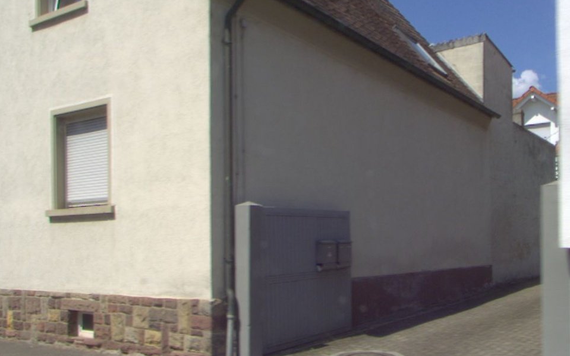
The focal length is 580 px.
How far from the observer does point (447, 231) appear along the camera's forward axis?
499 inches

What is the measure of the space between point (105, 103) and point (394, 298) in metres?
5.77

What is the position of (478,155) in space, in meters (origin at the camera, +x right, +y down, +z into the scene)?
(4.86, -0.56, 14.52)

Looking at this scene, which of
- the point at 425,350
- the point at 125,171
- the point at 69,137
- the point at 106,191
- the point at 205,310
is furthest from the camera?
the point at 69,137

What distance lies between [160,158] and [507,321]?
636 cm

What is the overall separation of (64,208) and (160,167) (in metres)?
2.25

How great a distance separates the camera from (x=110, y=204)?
8.07m

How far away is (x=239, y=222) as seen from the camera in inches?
279

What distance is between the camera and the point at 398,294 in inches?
412

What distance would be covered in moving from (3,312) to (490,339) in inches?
299

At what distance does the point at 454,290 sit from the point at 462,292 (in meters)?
0.47

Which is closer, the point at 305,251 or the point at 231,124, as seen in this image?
the point at 231,124

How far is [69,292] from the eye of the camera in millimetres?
8577

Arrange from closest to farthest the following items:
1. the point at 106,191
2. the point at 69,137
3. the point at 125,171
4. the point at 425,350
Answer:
the point at 425,350 → the point at 125,171 → the point at 106,191 → the point at 69,137

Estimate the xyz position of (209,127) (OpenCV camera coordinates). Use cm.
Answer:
(-89, -57, 712)

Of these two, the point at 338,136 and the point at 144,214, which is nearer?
the point at 144,214

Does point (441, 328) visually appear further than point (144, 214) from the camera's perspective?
Yes

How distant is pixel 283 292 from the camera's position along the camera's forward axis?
24.8 ft

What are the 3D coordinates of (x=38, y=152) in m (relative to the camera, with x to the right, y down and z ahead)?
(-3.71, -0.35, 9.21)

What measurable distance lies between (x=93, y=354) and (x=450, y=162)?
28.1 feet

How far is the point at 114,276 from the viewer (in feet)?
26.2

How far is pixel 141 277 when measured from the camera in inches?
302

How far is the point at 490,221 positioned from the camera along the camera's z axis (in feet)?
49.2
